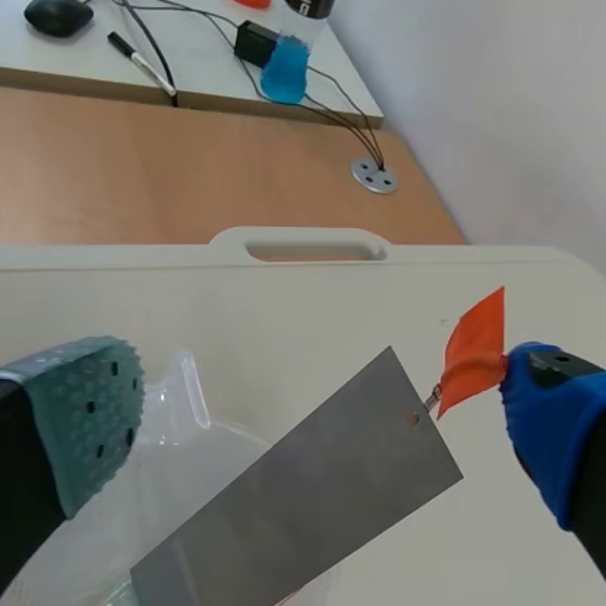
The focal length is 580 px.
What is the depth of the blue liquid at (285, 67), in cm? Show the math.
Physical size: about 8.9 cm
Edges: (281, 102), (289, 37)
Apparent size = sqrt((289 - 281)^2 + (102 - 37)^2) = 65 px
Distance from the camera = focal length * physical size / apparent size = 580 * 8.9 / 65 = 79.4 cm
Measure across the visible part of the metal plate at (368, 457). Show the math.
Physical size: about 4.2 cm
Edges: (246, 471), (317, 575)
Apparent size = sqrt((317 - 246)^2 + (575 - 471)^2) = 126 px
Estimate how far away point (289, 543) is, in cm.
18.5
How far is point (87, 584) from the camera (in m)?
0.228
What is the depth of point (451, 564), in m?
0.293
